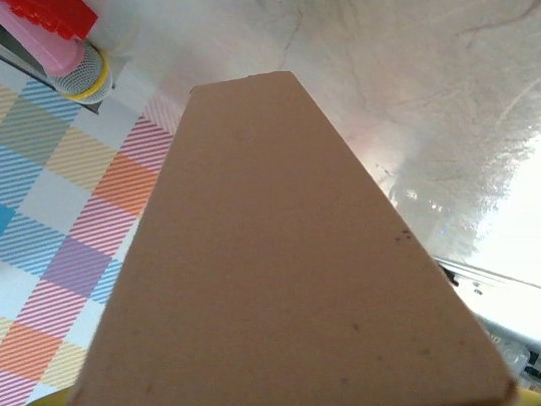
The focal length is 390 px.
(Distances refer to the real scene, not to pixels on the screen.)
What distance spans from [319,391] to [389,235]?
0.032 meters

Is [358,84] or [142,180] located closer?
[358,84]

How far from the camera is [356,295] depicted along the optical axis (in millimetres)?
61

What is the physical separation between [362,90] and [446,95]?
1.50 inches

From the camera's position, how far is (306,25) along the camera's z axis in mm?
138

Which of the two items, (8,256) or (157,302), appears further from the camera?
(8,256)

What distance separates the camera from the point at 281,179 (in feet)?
0.298

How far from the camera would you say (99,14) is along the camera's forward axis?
10.29 inches

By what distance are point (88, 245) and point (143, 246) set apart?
0.719m

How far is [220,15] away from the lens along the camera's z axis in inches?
6.61

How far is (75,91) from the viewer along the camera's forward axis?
0.354 meters

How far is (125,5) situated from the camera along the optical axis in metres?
0.219

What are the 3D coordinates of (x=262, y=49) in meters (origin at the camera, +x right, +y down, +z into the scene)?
(-0.003, -0.067, 0.176)

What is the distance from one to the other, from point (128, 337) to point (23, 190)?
0.747m

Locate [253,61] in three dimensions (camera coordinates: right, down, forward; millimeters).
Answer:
(-8, -69, 195)

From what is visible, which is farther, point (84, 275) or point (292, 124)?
point (84, 275)

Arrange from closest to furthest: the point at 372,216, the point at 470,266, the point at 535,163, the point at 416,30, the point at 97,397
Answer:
the point at 97,397, the point at 372,216, the point at 416,30, the point at 535,163, the point at 470,266

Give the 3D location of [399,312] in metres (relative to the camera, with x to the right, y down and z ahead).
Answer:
(0.019, 0.016, 0.057)

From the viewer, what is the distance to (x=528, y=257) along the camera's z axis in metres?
0.239

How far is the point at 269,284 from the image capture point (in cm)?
6.5

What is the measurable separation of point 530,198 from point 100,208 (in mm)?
700

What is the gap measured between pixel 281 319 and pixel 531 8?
8.4 centimetres

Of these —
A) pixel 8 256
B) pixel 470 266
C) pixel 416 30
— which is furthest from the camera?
pixel 8 256
